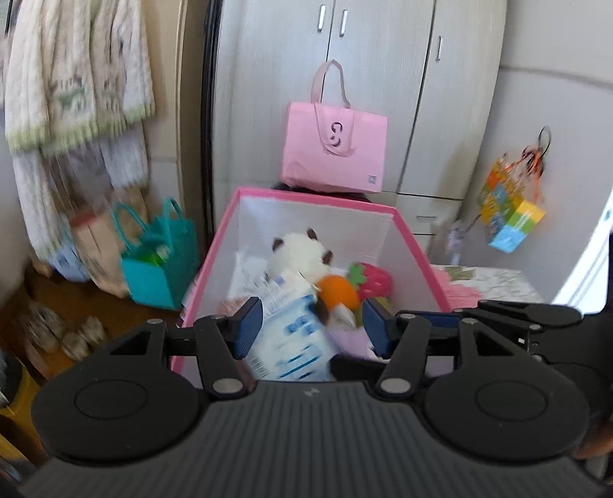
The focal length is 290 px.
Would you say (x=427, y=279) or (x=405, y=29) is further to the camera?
(x=405, y=29)

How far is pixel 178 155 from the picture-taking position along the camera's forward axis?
1005 millimetres

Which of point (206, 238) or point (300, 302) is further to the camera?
point (206, 238)

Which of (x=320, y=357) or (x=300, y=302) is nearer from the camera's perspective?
(x=320, y=357)

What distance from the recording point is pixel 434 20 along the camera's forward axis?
70.9cm

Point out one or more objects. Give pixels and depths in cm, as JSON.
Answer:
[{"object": "strawberry", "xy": [374, 280], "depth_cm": 33.3}, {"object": "pink box", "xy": [318, 200], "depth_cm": 34.9}, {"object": "orange toy", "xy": [339, 295], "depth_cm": 28.6}, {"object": "panda plush", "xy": [299, 253], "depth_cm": 31.5}, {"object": "wipes pack", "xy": [291, 341], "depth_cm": 23.3}]

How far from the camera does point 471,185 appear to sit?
108.2 cm

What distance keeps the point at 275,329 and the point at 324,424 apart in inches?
8.03

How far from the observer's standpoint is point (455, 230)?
1.13 metres

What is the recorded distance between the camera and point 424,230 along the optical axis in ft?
3.94

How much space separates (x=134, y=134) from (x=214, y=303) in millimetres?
945

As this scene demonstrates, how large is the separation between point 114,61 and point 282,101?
0.59 m

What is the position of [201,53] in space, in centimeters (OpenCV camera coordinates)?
(-42.2, -71.8, 89.8)

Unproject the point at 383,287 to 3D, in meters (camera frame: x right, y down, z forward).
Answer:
(0.089, 0.060, 0.329)

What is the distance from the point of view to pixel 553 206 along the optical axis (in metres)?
0.62

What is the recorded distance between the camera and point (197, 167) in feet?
3.75

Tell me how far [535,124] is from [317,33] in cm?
79.2

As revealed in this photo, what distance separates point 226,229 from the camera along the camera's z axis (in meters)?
0.28
